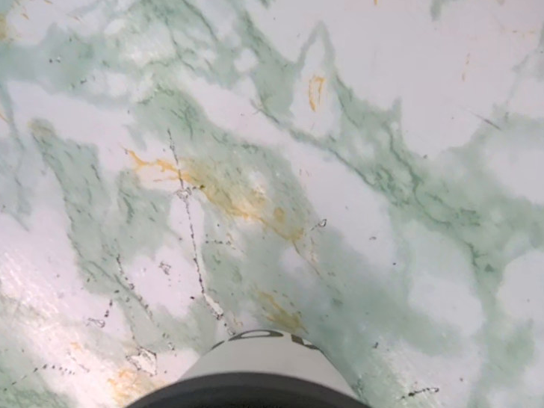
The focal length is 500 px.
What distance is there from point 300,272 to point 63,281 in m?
0.096

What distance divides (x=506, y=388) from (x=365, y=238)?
0.079m

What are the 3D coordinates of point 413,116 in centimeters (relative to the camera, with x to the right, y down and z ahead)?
(5.3, -2.9, 19.6)

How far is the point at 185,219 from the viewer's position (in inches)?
7.78

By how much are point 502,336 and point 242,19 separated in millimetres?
152

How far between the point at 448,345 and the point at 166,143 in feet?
0.437

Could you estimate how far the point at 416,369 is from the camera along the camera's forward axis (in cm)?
19.4

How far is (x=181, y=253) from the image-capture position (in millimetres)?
197

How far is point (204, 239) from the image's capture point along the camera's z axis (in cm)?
19.7

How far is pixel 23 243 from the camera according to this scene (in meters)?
0.199

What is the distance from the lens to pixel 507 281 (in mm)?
193

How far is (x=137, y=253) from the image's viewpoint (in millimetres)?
198

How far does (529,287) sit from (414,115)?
7.6cm

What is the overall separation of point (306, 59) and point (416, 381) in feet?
0.409

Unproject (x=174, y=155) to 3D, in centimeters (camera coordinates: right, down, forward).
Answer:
(-3.7, -1.7, 19.8)

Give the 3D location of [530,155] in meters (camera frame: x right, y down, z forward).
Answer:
(0.097, -0.016, 0.194)

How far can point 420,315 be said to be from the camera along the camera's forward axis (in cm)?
19.4

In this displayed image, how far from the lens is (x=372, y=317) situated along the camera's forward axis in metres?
0.195
